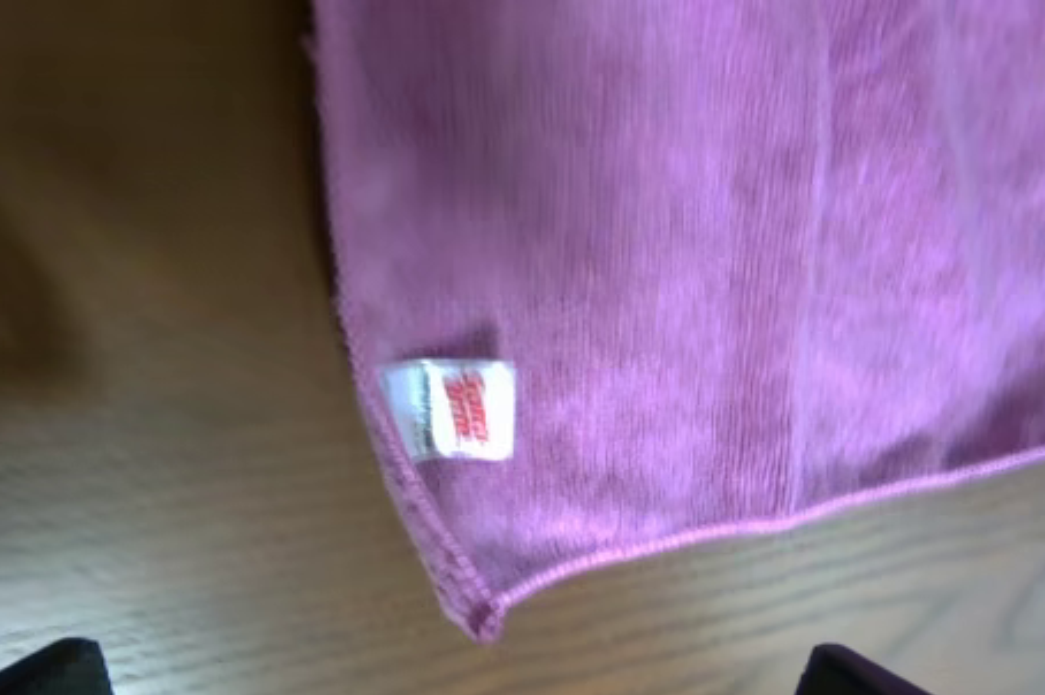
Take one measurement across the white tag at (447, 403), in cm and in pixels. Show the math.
True span ~ 2.2 cm
Edge pixels: (447, 360), (447, 456)
Apparent span = 456 - 360 = 96 px
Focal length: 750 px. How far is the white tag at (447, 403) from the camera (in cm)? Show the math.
Distance from the camera = focal length * true span / apparent span = 750 * 2.2 / 96 = 17.2 cm
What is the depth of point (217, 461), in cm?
14.6
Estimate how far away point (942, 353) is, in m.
0.24
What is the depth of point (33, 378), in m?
0.13
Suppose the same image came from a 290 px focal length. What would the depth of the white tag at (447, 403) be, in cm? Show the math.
Distance from the camera = focal length * true span / apparent span = 290 * 2.2 / 96 = 6.6 cm
